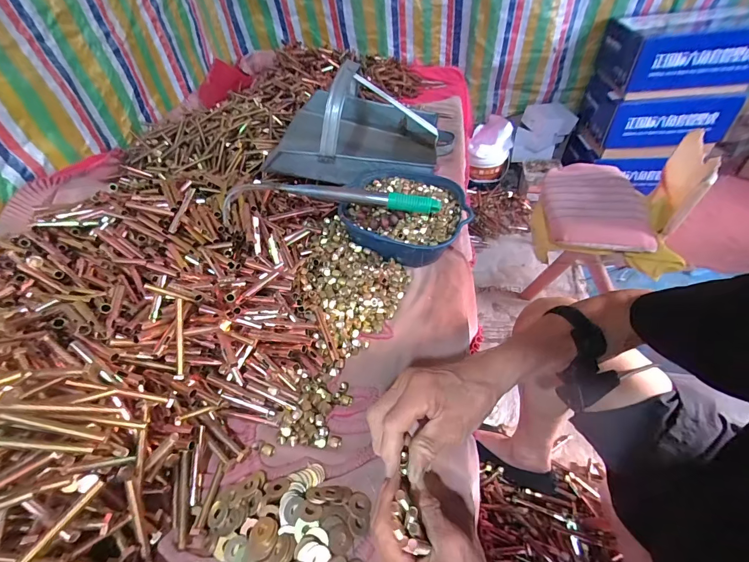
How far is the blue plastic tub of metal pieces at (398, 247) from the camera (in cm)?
64.4
